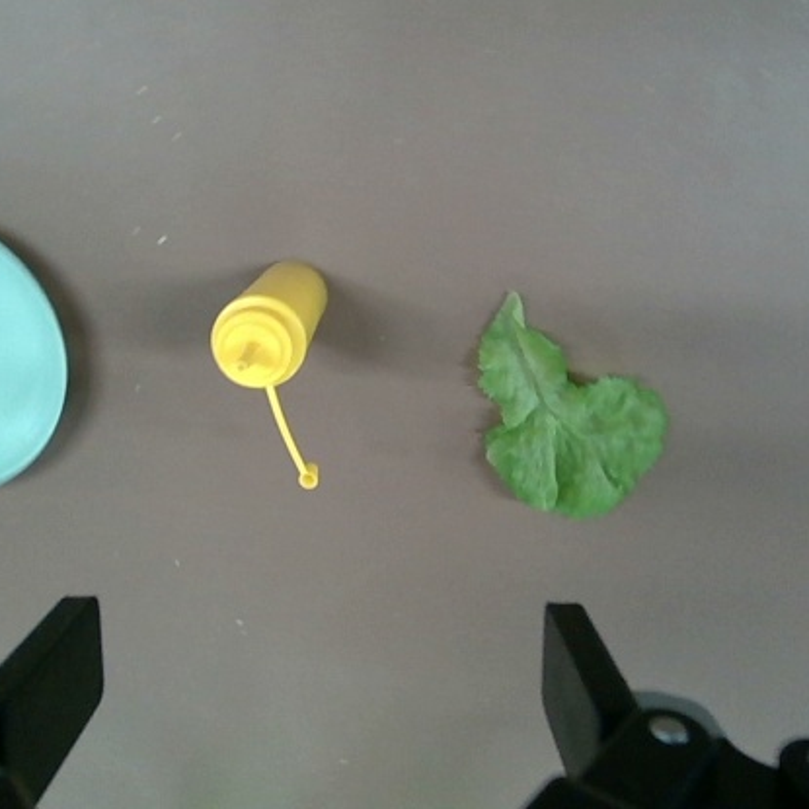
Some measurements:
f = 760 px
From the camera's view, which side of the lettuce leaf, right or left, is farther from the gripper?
right
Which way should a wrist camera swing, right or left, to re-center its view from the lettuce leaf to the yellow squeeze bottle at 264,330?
left
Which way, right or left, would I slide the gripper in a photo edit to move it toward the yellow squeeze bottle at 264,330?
left
